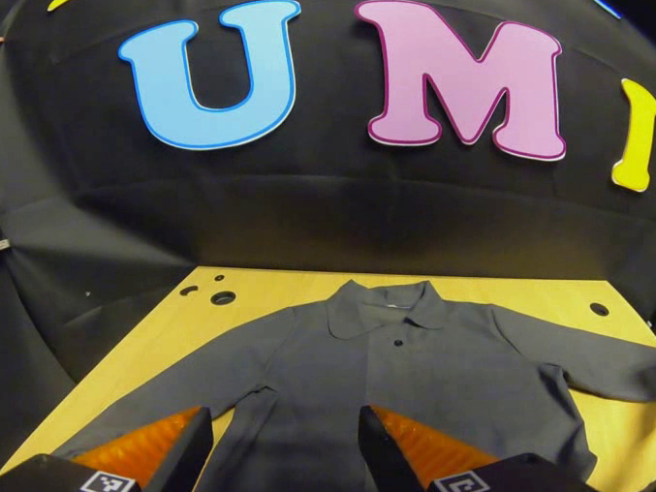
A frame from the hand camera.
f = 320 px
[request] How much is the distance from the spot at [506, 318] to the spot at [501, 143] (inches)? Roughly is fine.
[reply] Around 13 in.
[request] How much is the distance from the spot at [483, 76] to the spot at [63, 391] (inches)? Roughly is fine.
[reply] Around 46 in.
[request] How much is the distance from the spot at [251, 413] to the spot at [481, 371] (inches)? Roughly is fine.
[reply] Around 12 in.
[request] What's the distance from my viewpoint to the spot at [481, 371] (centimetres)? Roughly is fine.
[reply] The depth is 36 cm.
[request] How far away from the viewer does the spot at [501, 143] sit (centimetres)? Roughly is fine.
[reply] About 41 cm.
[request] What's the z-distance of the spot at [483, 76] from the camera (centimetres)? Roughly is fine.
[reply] It's about 36 cm away.
